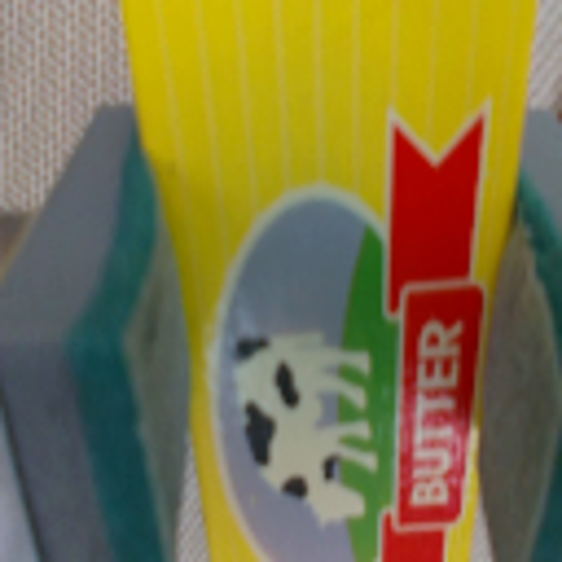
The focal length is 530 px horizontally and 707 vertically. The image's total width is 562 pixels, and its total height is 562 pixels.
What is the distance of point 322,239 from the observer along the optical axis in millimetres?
69

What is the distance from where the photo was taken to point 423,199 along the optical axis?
67 mm
